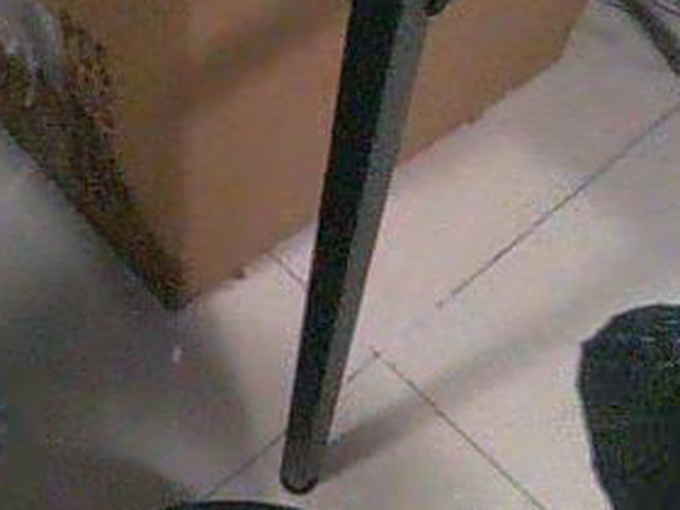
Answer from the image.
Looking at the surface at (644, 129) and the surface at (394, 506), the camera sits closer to the surface at (394, 506).
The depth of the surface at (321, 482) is 73.6 centimeters.
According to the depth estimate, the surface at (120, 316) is 79.3 centimeters from the camera.
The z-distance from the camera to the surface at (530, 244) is 87.5 centimeters.
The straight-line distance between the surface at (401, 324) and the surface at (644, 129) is 32.0 centimeters.
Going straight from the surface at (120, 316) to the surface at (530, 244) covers 35.4 centimeters.
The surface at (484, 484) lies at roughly 75.0 centimeters from the camera.
